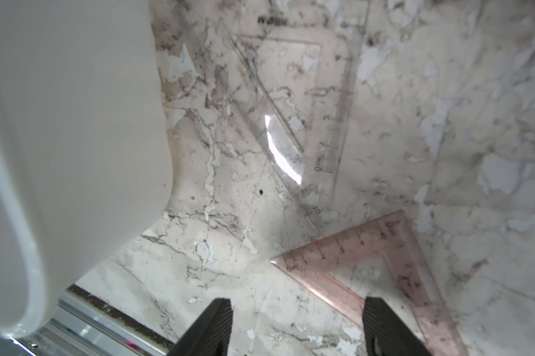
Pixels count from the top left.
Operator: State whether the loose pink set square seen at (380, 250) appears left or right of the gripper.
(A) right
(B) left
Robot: A
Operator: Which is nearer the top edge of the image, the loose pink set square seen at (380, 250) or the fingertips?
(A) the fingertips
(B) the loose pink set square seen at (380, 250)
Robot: B
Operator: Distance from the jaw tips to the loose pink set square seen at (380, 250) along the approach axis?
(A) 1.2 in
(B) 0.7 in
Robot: B
